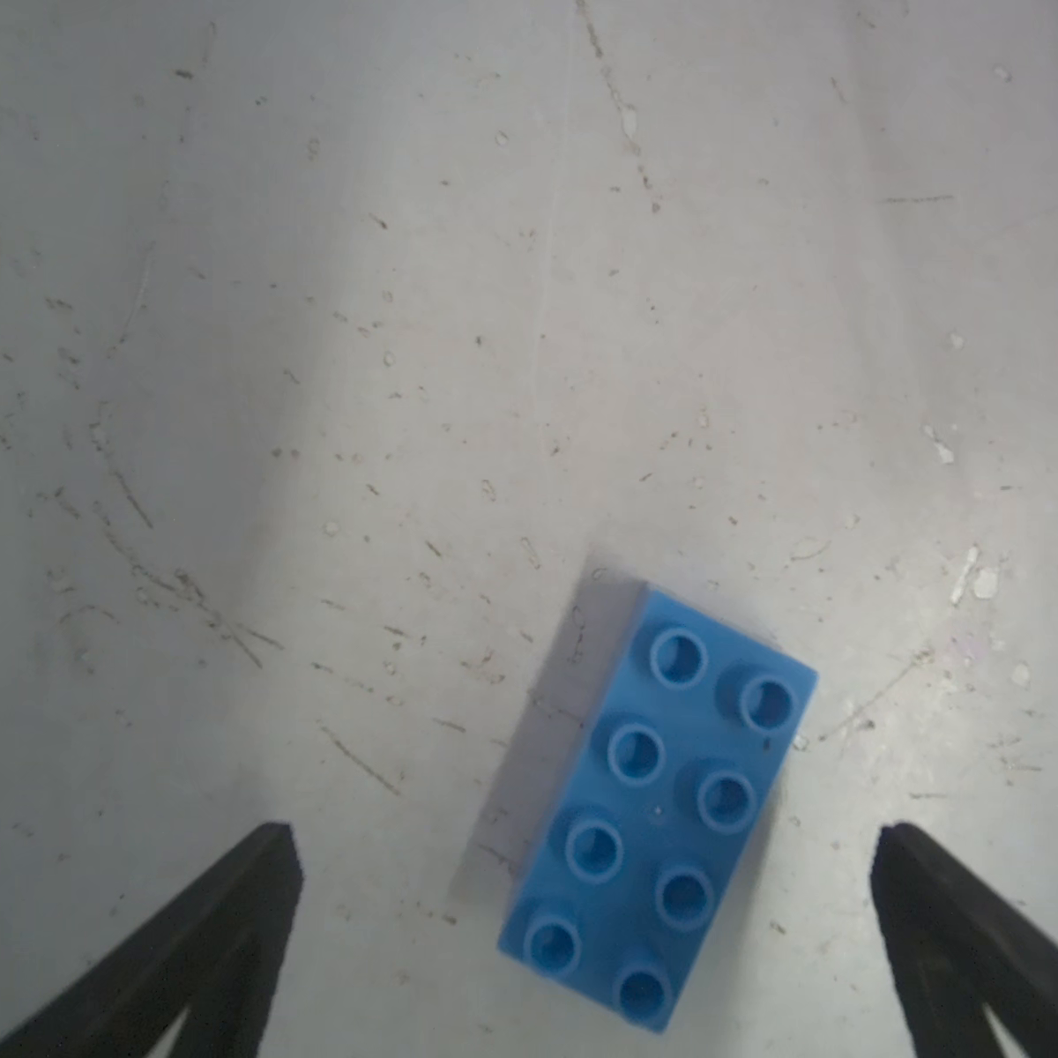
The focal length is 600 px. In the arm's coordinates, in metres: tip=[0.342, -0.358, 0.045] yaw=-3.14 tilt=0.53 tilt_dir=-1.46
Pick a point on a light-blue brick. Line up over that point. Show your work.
Light-blue brick: at (654, 805)
Spot straight below the gripper: (598, 846)
Error right in the picture ≈ 0.009 m
Error up in the picture ≈ 0.005 m
Picture right, in the arm's axes = (cos(yaw), sin(yaw)) = (cos(-3.14), sin(-3.14)) = (-1.000, -0.002)
Picture up, in the arm's axes = (-sin(yaw), cos(yaw)) = (0.002, -1.000)
Move = error right × picture right + error up × picture up = 0.009 × (-1.000, -0.002) + 0.005 × (0.002, -1.000) = (-0.009, -0.005) m
Target = tip + move = (0.342, -0.358) + (-0.009, -0.005) = (0.333, -0.363) m
Distance to move = √((-0.009)² + (-0.005)²) = 0.010 m
Lined up already (within 0.02 m)? 0.010 < 0.02, so yes
